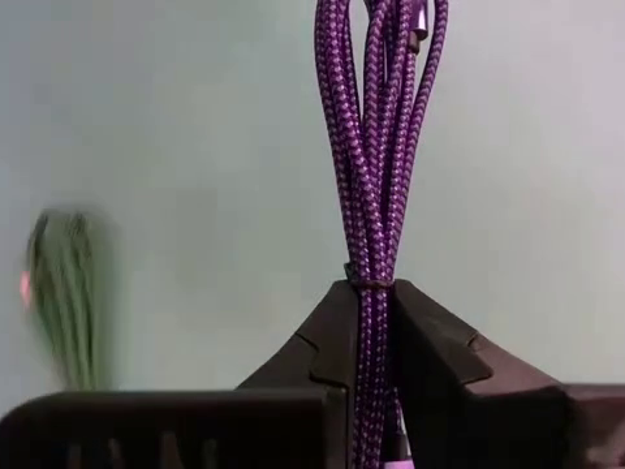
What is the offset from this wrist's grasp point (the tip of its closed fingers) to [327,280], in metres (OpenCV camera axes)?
(-0.010, 0.004, 0.089)

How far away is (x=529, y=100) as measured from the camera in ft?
0.646

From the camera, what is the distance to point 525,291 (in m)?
0.199

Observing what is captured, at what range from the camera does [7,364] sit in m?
0.195

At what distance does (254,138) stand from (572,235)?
0.160m

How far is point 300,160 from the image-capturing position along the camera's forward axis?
198mm

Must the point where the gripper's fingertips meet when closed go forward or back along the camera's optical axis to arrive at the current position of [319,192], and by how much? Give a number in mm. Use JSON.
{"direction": "forward", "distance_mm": 90}

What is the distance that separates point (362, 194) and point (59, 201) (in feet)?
0.515

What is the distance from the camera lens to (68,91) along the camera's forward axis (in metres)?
0.191

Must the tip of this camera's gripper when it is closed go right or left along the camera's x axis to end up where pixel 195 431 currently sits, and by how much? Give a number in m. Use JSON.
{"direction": "left", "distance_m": 0.027}

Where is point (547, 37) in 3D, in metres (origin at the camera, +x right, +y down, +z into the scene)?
(0.114, -0.096, 0.196)

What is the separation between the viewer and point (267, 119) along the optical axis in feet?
0.645

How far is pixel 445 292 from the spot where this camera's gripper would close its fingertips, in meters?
0.101

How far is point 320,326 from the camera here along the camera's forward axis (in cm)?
7.9

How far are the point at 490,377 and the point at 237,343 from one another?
152 mm

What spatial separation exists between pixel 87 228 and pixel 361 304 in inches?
5.90

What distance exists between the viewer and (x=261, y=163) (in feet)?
0.646

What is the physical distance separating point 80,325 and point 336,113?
15.7 cm

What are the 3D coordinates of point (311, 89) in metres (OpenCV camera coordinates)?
(0.000, -0.068, 0.197)

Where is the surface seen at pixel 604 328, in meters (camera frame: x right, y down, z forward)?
(0.145, 0.047, 0.199)

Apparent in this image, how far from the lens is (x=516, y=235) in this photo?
0.198 metres

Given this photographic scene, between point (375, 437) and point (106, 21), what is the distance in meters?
0.199
